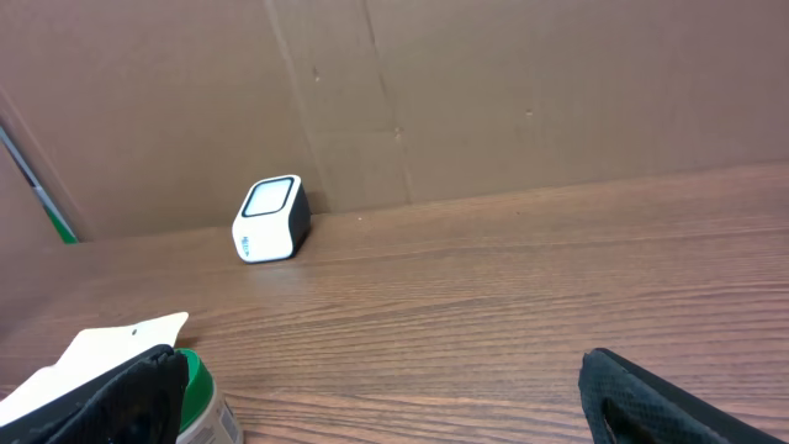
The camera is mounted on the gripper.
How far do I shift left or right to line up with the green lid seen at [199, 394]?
12.8 centimetres to the left.
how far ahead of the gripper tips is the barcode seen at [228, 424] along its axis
12.8 centimetres.
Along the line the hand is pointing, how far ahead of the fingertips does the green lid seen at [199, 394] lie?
11.8 centimetres.
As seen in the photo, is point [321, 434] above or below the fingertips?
Below.
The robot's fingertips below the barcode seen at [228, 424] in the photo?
No.
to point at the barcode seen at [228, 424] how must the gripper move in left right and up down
11.9 centimetres to the left and 18.4 centimetres down.
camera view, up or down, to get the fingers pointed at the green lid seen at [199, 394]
Down.
